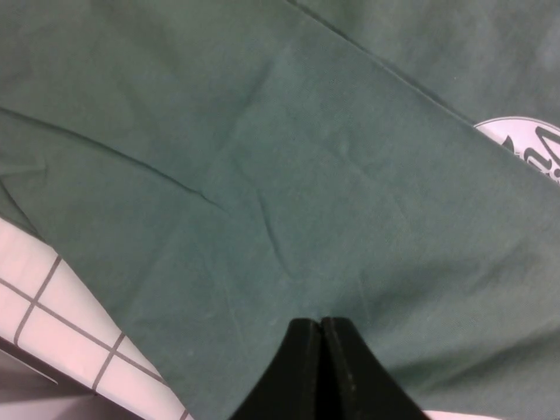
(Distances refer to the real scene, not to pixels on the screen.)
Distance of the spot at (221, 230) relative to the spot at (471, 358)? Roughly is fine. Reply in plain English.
It's about 6 inches.
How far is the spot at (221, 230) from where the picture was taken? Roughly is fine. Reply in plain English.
I'd estimate 11 inches.
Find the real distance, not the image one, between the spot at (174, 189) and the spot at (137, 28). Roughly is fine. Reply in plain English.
roughly 3 inches
